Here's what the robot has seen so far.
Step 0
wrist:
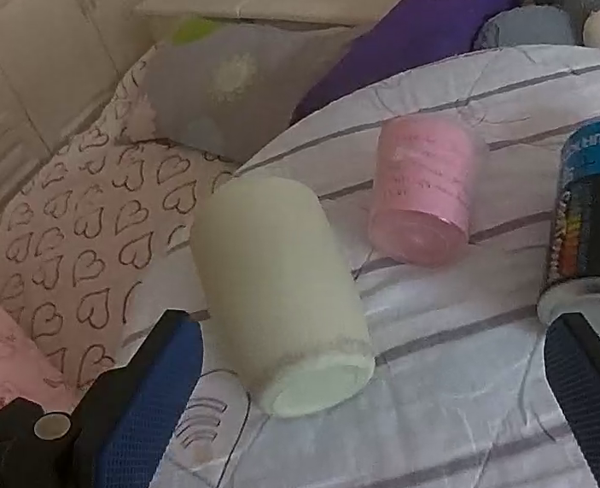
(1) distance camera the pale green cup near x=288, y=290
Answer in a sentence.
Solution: As far as I can tell, the pale green cup near x=288, y=290 is 0.235m from the camera.
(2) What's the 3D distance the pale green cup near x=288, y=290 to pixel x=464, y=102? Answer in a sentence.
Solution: The distance separating the pale green cup near x=288, y=290 and pixel x=464, y=102 is roughly 0.234m.
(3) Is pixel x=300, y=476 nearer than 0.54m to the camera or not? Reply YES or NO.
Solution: YES
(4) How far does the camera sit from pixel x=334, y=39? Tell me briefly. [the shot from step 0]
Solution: The camera's distance to pixel x=334, y=39 comes out to 1.003m.
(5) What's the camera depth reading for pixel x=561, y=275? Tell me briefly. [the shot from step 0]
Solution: In camera coordinates, pixel x=561, y=275 has a depth of 0.215m.
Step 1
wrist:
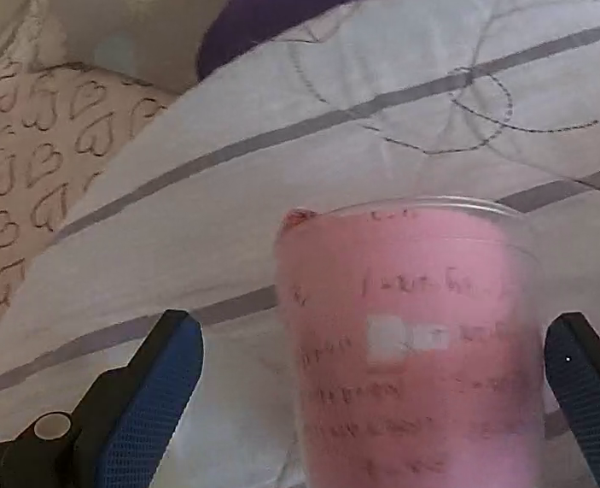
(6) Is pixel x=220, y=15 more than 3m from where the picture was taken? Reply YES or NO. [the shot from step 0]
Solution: NO
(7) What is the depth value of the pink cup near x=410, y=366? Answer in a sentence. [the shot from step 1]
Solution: Seen from the camera, the pink cup near x=410, y=366 lies at a depth of 0.102m.
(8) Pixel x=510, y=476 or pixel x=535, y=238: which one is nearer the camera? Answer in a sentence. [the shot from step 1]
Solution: Between pixel x=510, y=476 and pixel x=535, y=238, the one closer to the camera is pixel x=510, y=476.
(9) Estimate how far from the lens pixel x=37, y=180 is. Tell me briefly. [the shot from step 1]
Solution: Pixel x=37, y=180 is at a depth of 0.858m.
